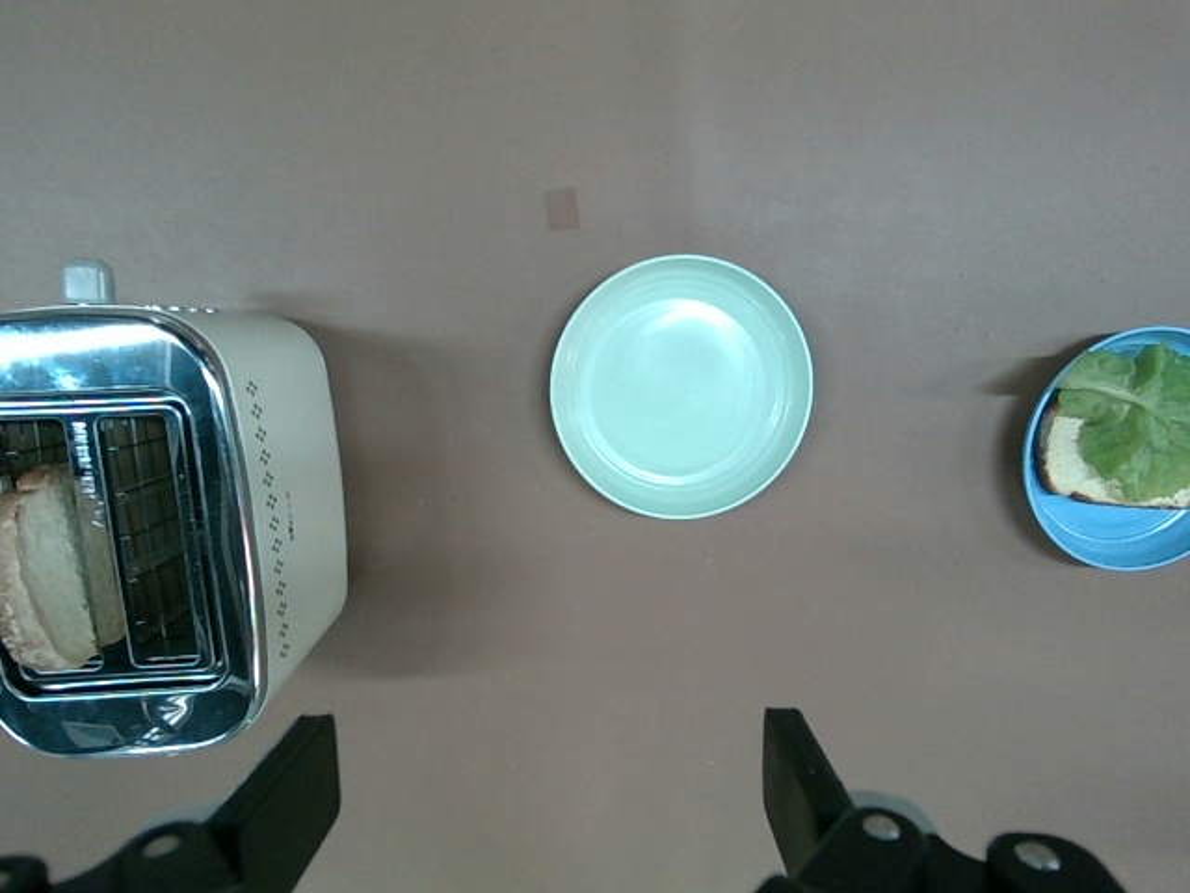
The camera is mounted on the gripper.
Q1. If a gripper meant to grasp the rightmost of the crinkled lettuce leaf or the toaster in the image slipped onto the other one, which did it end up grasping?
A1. The toaster

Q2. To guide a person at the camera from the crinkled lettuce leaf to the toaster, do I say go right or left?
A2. Left

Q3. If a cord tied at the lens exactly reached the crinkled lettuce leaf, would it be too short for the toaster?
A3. No

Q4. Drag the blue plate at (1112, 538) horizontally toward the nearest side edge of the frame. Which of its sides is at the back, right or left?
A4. Left

